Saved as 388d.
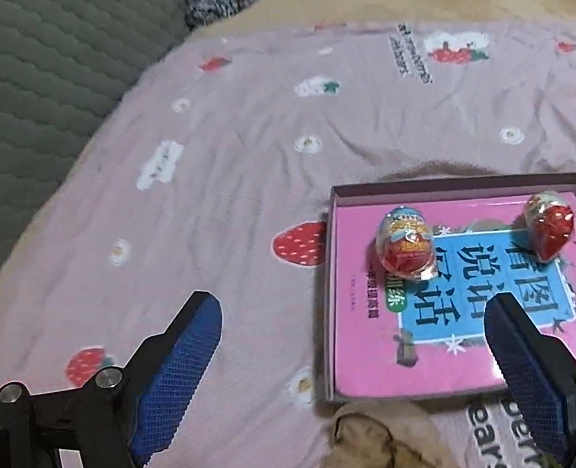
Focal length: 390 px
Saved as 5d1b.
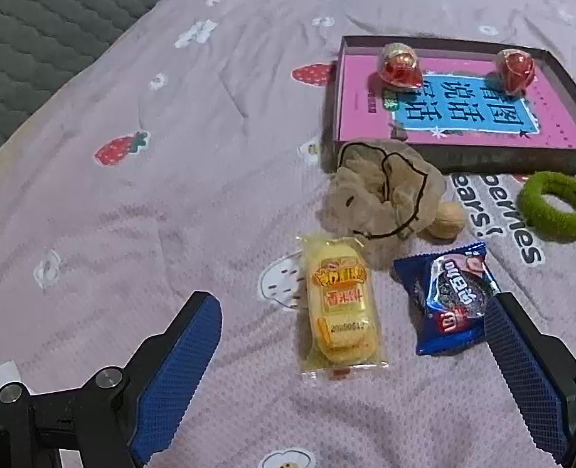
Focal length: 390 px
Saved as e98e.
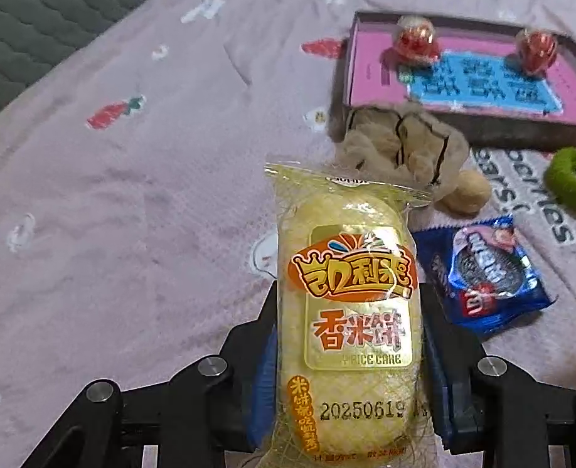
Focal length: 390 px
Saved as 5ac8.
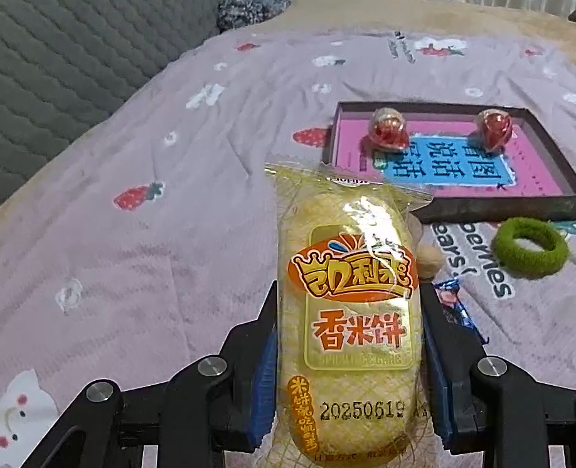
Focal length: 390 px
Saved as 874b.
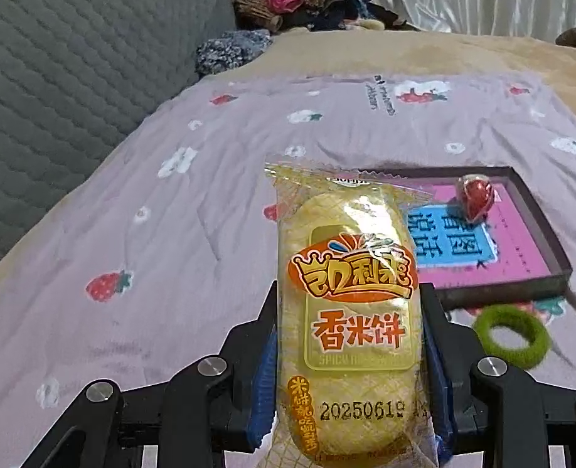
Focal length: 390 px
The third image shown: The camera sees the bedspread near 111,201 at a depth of 28.6 cm.
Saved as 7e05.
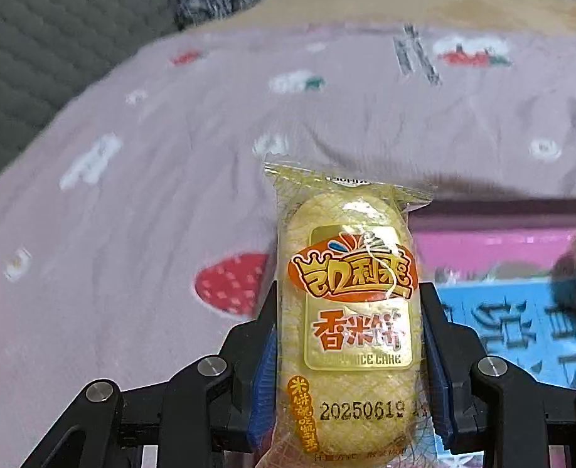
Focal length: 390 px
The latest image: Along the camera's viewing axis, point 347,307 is 10.0 cm out.
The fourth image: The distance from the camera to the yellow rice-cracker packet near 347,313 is 9.9 cm.
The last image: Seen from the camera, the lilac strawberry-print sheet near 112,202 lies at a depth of 34.8 cm.
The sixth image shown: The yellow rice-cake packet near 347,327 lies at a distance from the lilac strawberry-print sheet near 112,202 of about 31.6 cm.
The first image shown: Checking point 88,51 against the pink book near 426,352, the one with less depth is the pink book near 426,352.
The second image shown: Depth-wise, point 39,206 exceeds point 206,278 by 5.4 cm.
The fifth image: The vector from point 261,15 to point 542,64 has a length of 124.4 cm.
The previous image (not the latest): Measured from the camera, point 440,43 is 126.4 cm away.
